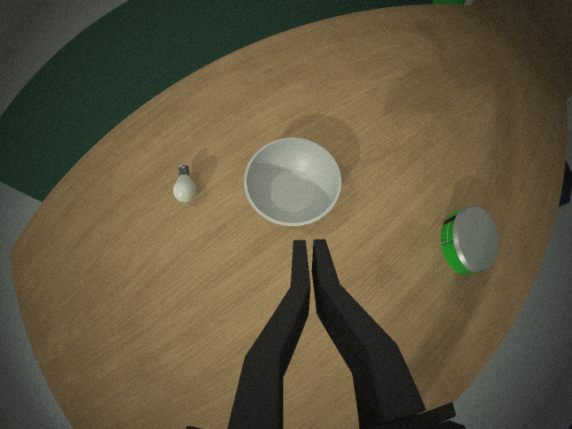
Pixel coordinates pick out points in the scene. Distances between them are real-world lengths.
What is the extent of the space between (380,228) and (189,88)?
0.354 metres

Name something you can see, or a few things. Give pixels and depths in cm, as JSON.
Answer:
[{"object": "bulb", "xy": [184, 185], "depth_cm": 24.2}, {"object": "bowl", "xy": [292, 181], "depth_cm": 26.6}, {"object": "can", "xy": [469, 240], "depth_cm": 21.1}]

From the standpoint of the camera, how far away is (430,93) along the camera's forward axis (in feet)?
1.042

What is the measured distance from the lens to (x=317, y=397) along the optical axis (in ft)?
0.657

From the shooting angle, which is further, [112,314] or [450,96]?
[450,96]

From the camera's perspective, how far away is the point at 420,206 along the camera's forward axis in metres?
0.260

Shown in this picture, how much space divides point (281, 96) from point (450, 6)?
929 mm

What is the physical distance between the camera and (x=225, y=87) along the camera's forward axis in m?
0.318

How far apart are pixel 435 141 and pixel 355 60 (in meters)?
0.197

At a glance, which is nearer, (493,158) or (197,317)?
(197,317)

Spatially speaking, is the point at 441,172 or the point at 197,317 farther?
the point at 441,172

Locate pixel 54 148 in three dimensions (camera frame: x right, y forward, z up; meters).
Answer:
(-0.607, 0.382, 0.173)

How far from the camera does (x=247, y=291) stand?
23.6 cm

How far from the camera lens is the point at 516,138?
29.8 centimetres

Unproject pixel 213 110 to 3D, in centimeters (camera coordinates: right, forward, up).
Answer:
(-10.5, 30.5, 15.1)

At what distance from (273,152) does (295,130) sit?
0.060m

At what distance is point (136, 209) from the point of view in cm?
26.4

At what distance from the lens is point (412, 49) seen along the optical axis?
0.357 m
